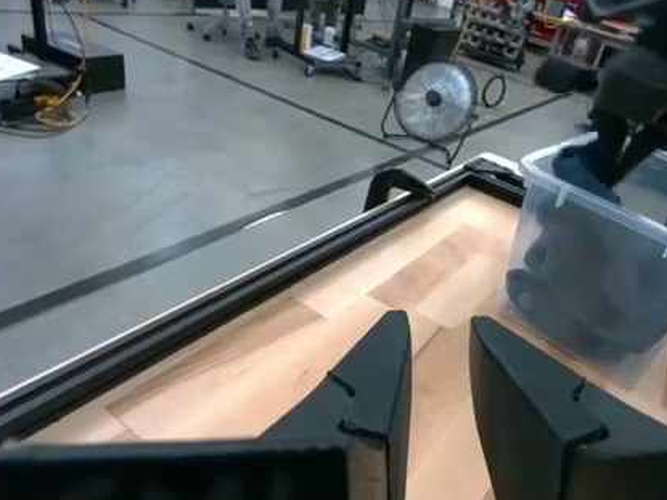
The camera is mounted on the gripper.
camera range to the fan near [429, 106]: 3.15 m
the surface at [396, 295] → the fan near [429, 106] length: 2.86 m
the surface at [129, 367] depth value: 0.38 m
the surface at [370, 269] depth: 0.53 m
